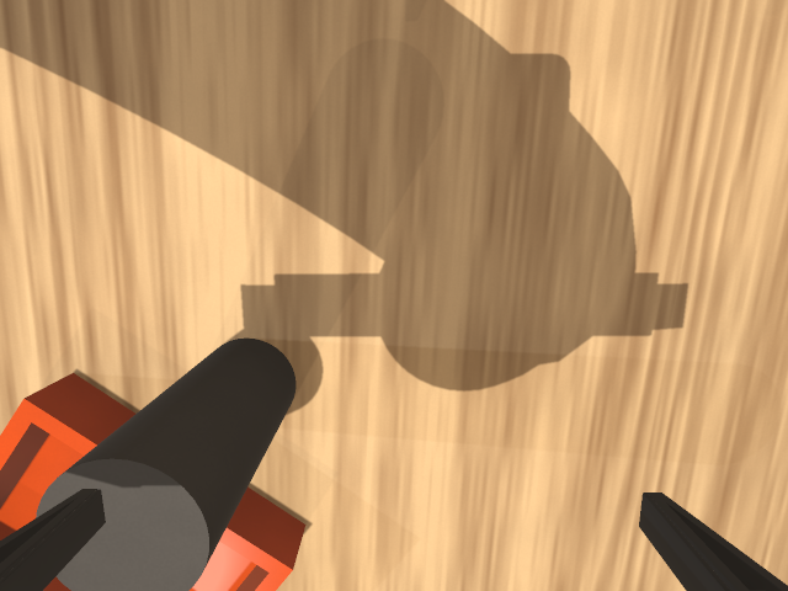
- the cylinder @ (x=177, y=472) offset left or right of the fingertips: Left by 43 mm.
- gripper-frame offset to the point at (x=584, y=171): Right by 74 mm, up by 69 mm and forward by 100 mm.
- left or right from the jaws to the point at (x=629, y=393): Right.
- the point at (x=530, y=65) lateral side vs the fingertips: Right.
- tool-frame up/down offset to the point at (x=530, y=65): Up by 106 mm.
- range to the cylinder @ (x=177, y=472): 101 mm.
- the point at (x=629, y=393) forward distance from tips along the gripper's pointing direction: 100 mm.
